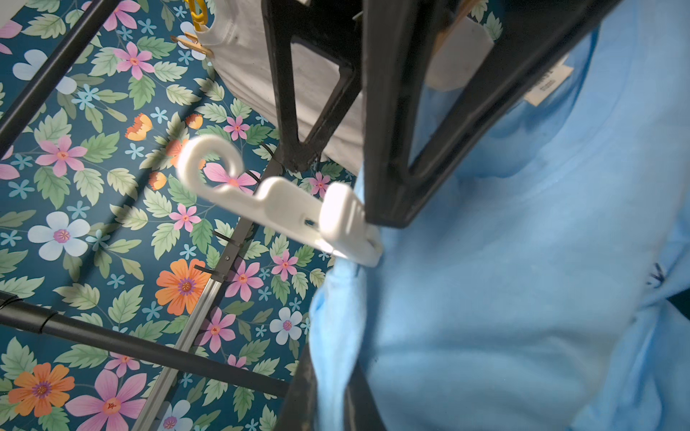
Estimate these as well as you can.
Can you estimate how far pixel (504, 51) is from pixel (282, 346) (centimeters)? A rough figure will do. 68
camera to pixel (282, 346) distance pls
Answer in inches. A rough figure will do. 24
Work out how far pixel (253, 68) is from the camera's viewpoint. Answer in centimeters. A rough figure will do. 41
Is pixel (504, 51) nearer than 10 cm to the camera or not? yes
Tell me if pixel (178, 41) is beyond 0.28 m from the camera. yes
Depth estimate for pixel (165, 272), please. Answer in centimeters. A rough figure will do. 53
